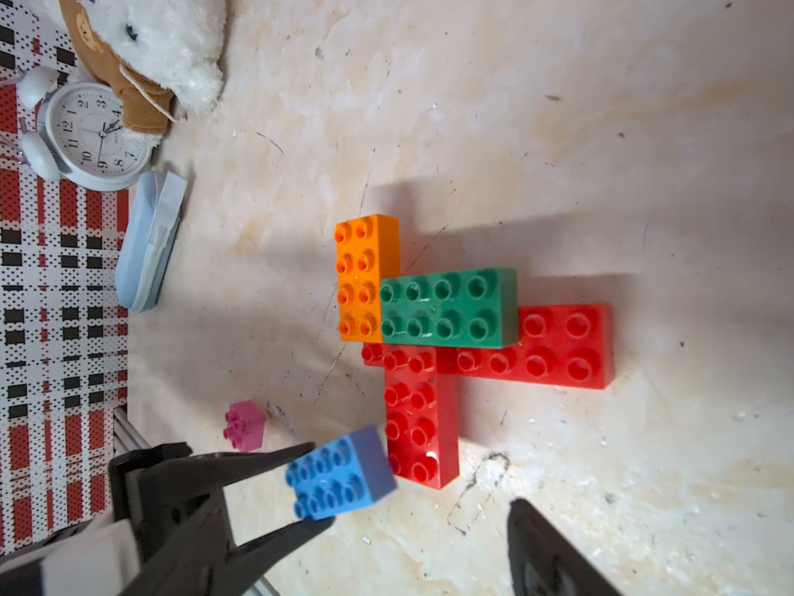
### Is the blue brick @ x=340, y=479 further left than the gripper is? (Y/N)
Y

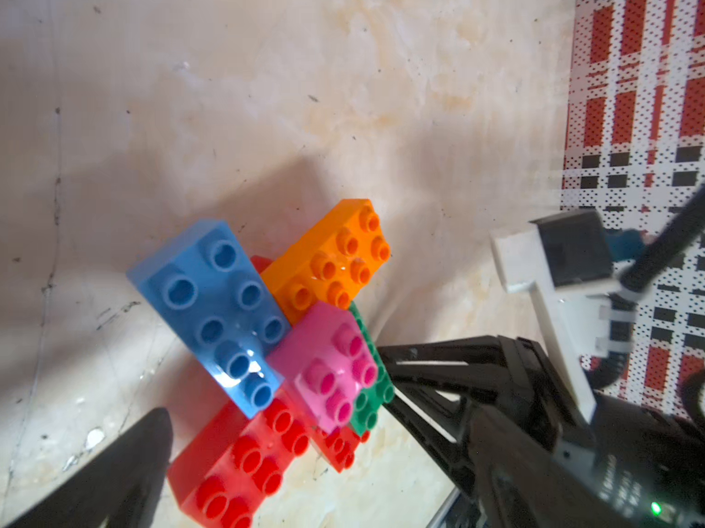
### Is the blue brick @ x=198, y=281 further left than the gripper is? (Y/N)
Y

